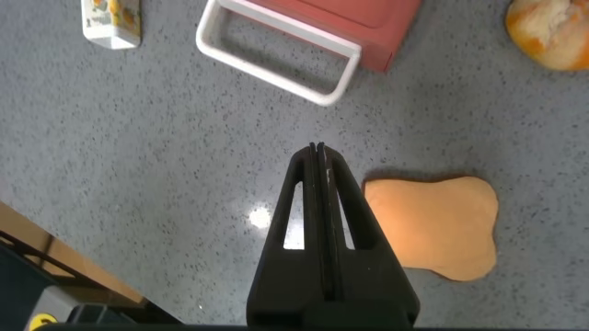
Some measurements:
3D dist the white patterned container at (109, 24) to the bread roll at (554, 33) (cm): 40.1
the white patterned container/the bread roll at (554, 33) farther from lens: white patterned container
